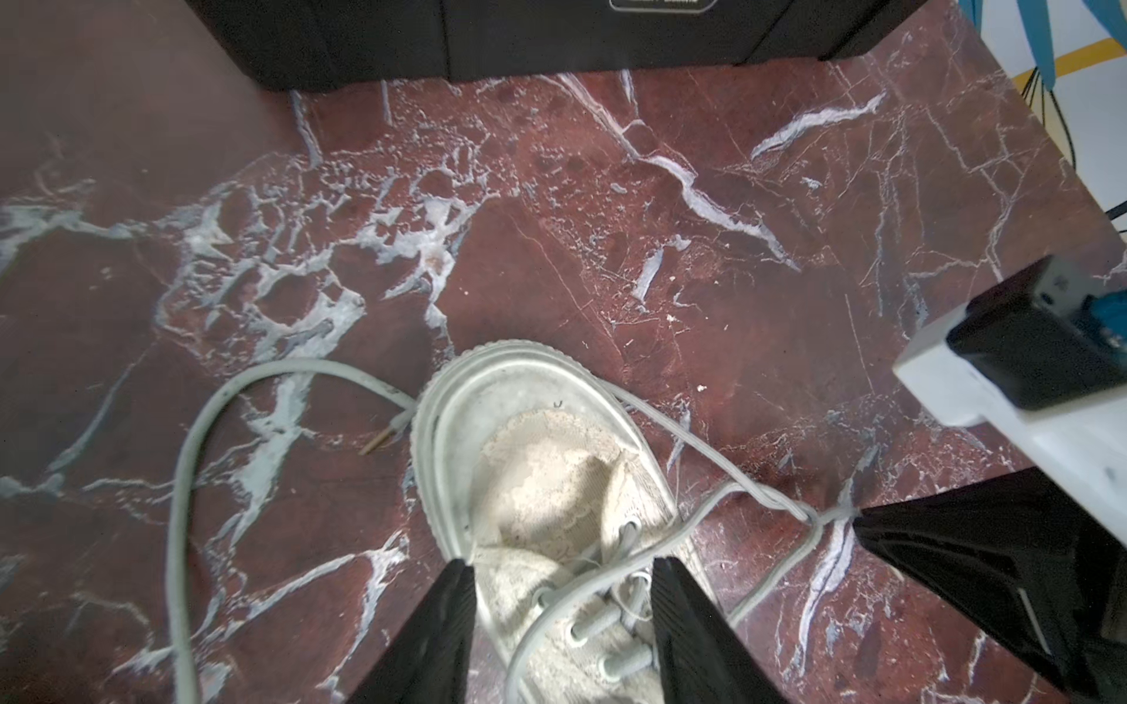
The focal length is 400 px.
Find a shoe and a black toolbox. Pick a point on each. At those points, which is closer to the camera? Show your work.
Shoe: at (536, 427), depth ≈ 15.2 cm
Black toolbox: at (488, 37), depth ≈ 19.2 cm
Compare the depths: 15.2 < 19.2
Closer: shoe
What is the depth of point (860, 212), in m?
0.264
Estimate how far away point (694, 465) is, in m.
0.213
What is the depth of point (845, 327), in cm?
24.8
